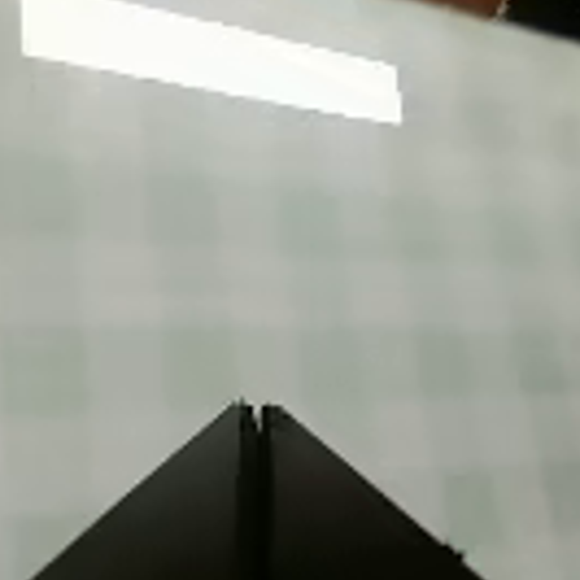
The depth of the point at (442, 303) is 0.597 m.
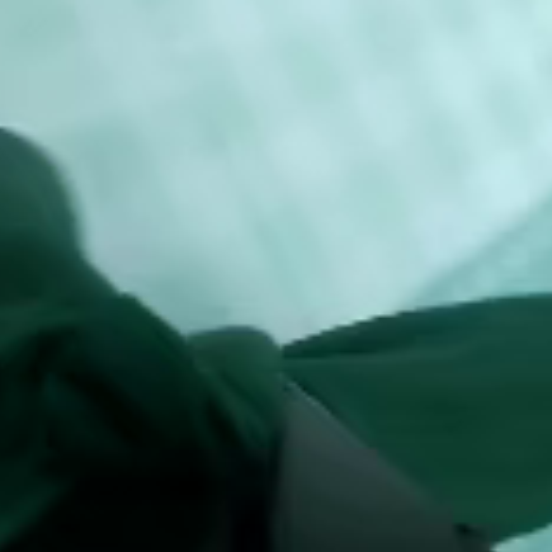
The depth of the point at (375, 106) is 0.661 m.
